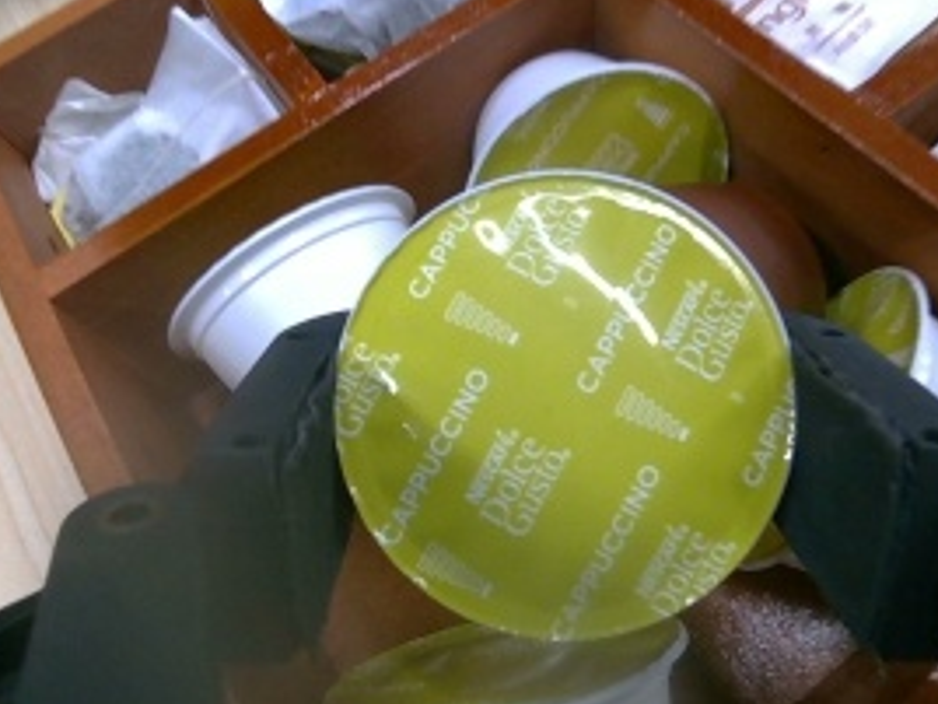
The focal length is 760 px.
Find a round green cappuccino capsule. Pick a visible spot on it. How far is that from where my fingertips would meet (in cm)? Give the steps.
Where the fingertips would meet: at (551, 380), depth ≈ 11.2 cm
Round green cappuccino capsule: at (561, 408), depth ≈ 8.2 cm
Ahead = object depth − fingertip depth = 8.2 − 11.2 = -3.0 cm
Right of the fingertips ≈ -0.1 cm
Down from the fingertips ≈ 0.1 cm
Straight-line distance = √(ahead² + right² + down²) = √((-3.0)² + (-0.1)² + 0.1²) = 3.0 cm
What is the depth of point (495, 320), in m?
0.08
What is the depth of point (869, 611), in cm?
7.4
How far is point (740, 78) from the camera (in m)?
0.13
